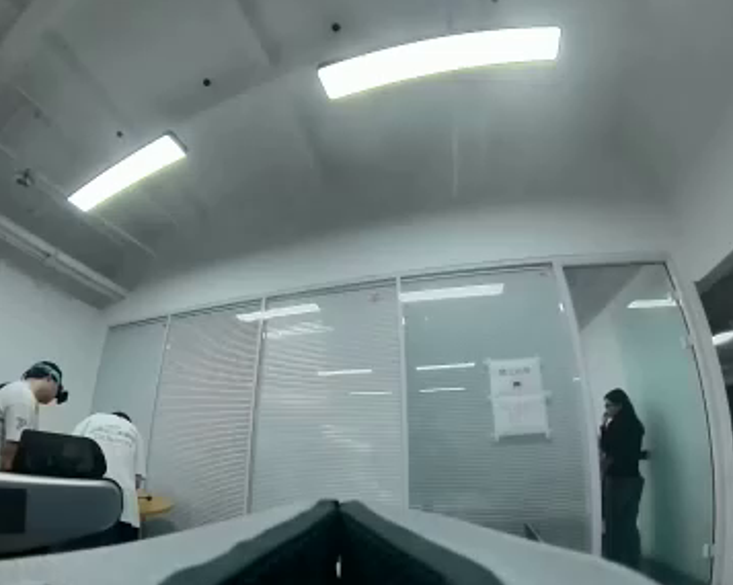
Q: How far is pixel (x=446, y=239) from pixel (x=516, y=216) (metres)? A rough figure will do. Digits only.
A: 0.6
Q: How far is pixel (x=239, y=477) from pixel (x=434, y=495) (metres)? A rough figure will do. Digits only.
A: 1.3
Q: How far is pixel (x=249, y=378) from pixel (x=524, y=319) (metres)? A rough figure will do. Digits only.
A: 2.0
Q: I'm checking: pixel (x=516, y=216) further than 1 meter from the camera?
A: Yes
